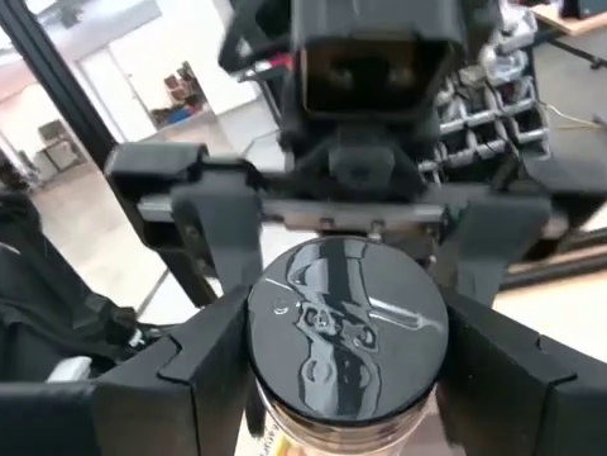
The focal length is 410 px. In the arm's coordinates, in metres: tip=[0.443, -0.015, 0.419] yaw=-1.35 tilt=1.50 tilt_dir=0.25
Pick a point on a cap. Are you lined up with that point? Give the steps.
Cap: at (348, 322)
Going straight down, the gripper lands at: (337, 300)
Gap right in the picture ~ 0.003 m
Gap up in the picture ~ -0.021 m
Picture right, in the arm's axes = (cos(yaw), sin(yaw)) = (cos(-1.35), sin(-1.35)) = (0.219, -0.976)
Picture up, in the arm's axes = (-sin(yaw), cos(yaw)) = (0.976, 0.219)
Move = gap right * picture right + gap up * picture up = 0.003 * (0.219, -0.976) + (-0.021) * (0.976, 0.219) = (-0.020, -0.008) m
Goal = tip + move = (0.443, -0.015) + (-0.020, -0.008) = (0.423, -0.023) m
Distance to move = sqrt((-0.020)**2 + (-0.008)**2) = 0.022 m
Lined up (within 0.02 m)? 0.022 >= 0.02, so no
